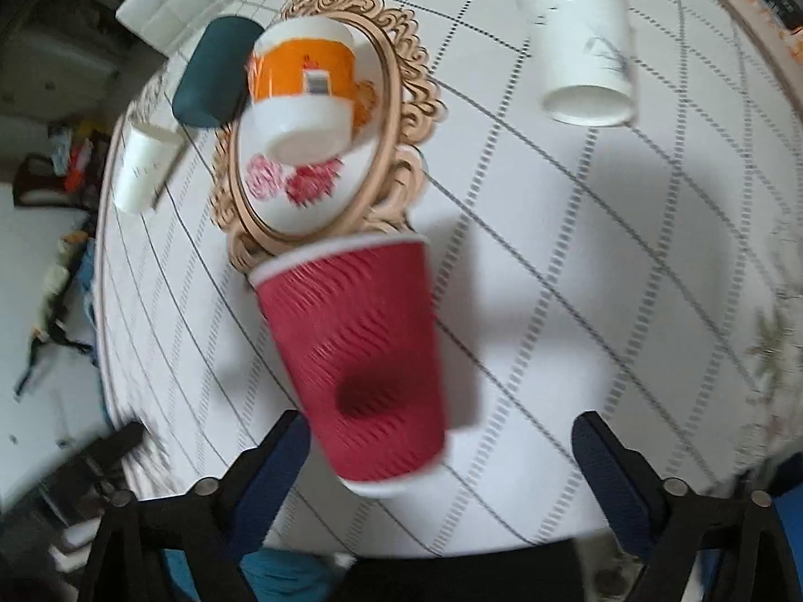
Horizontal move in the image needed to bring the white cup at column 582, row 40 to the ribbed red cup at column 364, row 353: left.
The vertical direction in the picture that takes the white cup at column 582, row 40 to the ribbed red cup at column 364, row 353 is down.
